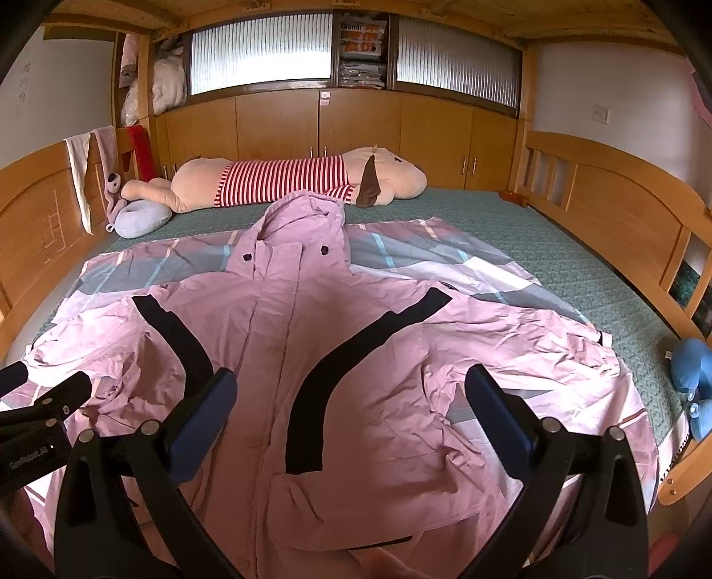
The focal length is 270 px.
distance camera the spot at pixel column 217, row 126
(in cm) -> The spot at pixel column 217, row 126 lies at roughly 101 cm from the camera.
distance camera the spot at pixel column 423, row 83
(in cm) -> The spot at pixel column 423, row 83 lies at roughly 103 cm from the camera.
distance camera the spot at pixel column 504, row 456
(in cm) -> The spot at pixel column 504, row 456 lies at roughly 7 cm from the camera.
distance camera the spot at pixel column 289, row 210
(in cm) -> The spot at pixel column 289, row 210 lies at roughly 71 cm from the camera.
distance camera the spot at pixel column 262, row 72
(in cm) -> The spot at pixel column 262, row 72 lies at roughly 95 cm from the camera.
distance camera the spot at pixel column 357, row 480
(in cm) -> The spot at pixel column 357, row 480 lies at roughly 23 cm from the camera.
